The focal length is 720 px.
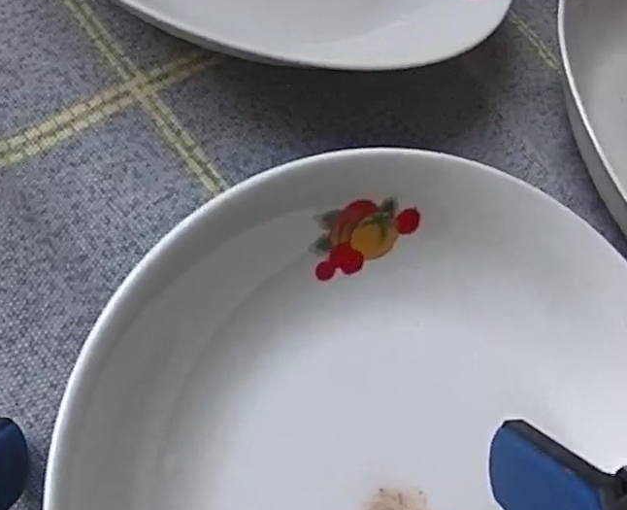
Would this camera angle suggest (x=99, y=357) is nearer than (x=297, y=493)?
Yes

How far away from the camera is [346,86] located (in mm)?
229

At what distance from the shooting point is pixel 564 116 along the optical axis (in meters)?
0.265

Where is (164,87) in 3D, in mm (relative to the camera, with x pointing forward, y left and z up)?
(205, 43, 49)

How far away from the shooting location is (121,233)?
18.2 cm

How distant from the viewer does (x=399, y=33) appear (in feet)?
0.750

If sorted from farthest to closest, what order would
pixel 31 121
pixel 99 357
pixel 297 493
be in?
pixel 31 121 > pixel 297 493 > pixel 99 357

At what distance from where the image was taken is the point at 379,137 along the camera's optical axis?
0.225 meters

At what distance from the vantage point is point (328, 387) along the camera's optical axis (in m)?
0.178

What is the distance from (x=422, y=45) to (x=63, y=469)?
159 millimetres

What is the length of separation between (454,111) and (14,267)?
0.152 metres

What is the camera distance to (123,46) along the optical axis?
0.675 feet

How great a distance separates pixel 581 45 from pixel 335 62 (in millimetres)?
131

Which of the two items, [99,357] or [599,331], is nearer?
[99,357]

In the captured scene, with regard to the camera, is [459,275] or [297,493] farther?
[459,275]

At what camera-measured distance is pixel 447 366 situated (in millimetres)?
192

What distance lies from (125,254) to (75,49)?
6.8 cm

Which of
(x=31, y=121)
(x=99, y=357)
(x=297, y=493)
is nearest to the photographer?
(x=99, y=357)

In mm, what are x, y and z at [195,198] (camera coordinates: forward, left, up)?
(194, 32, 15)

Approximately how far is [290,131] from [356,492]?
0.106 metres

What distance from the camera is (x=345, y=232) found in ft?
0.601

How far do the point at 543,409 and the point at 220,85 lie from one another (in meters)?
0.134

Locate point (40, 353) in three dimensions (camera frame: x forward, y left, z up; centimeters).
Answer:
(15.9, 6.3, -2.3)
